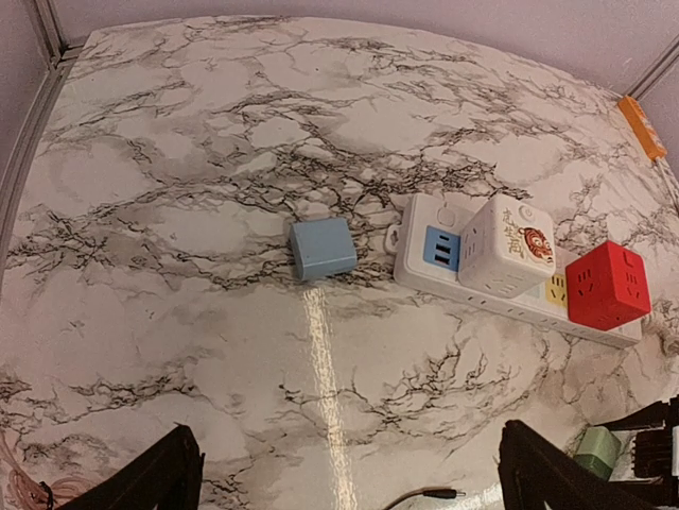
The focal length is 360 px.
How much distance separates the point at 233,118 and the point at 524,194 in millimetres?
329

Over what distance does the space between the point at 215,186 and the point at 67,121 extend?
20.8 cm

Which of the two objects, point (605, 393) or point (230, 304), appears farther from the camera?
point (605, 393)

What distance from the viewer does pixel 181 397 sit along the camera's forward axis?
0.223 meters

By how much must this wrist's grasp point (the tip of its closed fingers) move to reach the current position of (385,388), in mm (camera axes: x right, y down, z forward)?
(29, 42, 165)

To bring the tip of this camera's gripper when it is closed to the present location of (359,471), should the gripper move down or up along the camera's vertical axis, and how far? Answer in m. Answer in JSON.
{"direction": "down", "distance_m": 0.097}

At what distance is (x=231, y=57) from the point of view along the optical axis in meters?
0.367

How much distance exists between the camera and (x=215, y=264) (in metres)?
0.267

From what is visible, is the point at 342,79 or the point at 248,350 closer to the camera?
the point at 248,350

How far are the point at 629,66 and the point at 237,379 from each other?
967 millimetres

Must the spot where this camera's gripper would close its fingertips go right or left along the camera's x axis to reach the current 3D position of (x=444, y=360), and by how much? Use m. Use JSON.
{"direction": "right", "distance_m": 0.078}

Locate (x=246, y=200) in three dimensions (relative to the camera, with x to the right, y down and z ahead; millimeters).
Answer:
(-85, -53, 295)

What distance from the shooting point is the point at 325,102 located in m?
0.362

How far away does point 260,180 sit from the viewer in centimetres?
30.6

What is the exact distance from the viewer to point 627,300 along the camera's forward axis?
23.5 cm

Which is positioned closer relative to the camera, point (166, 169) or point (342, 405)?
point (342, 405)

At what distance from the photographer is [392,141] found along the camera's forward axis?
35.9 centimetres

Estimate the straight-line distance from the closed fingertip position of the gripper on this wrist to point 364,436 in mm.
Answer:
165

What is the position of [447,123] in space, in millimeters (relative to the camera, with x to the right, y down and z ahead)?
(119, -163, 392)

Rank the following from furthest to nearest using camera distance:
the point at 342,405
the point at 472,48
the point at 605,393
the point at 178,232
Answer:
the point at 472,48
the point at 605,393
the point at 178,232
the point at 342,405

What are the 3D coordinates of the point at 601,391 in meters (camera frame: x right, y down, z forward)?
(0.270, 0.137, 0.297)

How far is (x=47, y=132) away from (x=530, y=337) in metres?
0.542

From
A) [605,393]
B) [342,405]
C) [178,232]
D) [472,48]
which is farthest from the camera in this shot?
[472,48]

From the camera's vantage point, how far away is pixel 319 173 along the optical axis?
1.058 ft

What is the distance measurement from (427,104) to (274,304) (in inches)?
11.85

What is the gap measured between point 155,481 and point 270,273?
21.3 centimetres

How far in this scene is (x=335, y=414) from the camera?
0.243 m
